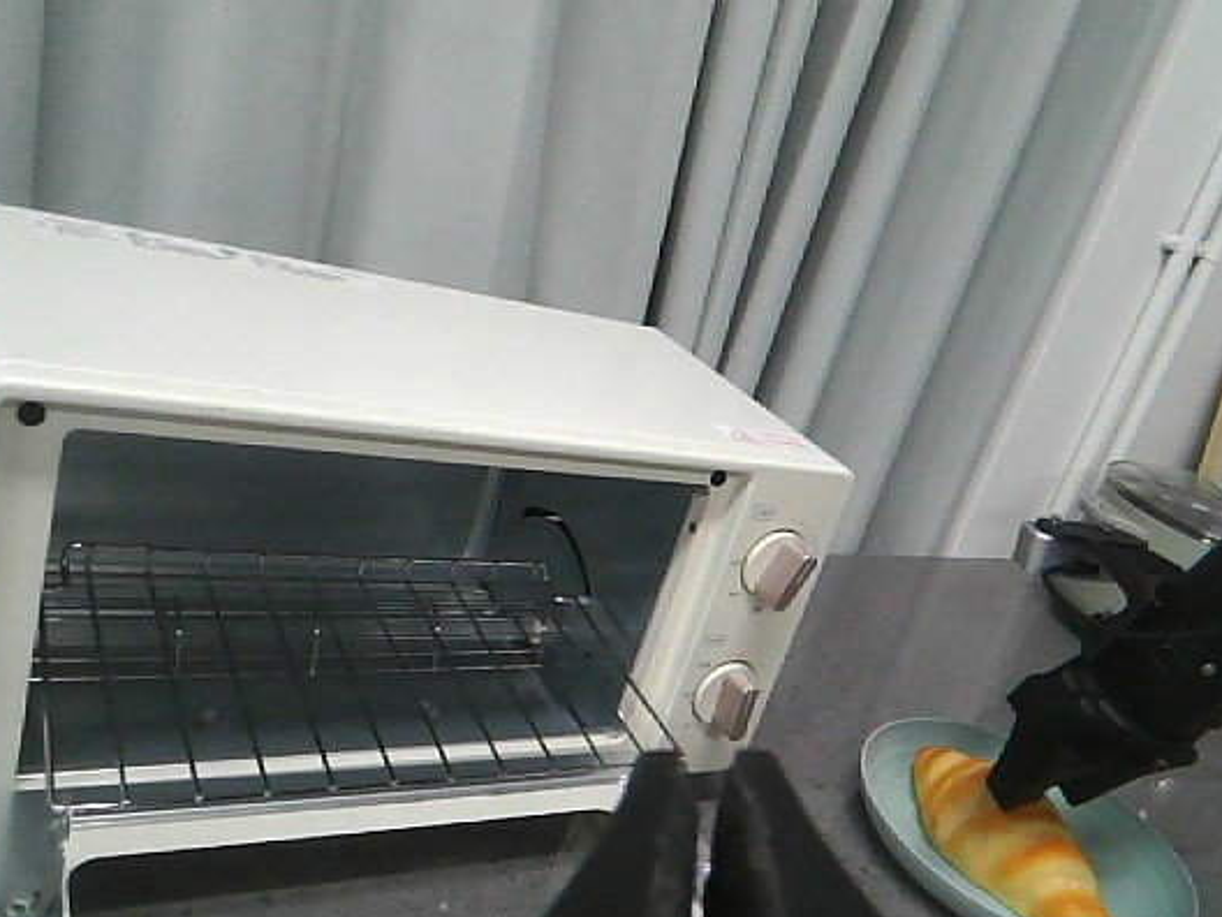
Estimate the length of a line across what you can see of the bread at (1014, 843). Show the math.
True span: about 13.4 cm
Opposite edges: (912, 768), (1110, 914)
Span in pixels = sqrt((1110 - 912)^2 + (914 - 768)^2) = 246 px
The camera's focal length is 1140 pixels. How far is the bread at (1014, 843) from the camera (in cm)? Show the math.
Distance from the camera = focal length * true span / span in pixels = 1140 * 13.4 / 246 = 62.1 cm
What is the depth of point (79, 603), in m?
0.50
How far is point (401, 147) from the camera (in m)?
0.66
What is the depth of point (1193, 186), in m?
1.03
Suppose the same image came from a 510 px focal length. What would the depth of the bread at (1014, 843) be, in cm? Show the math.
Distance from the camera = focal length * true span / span in pixels = 510 * 13.4 / 246 = 27.8 cm
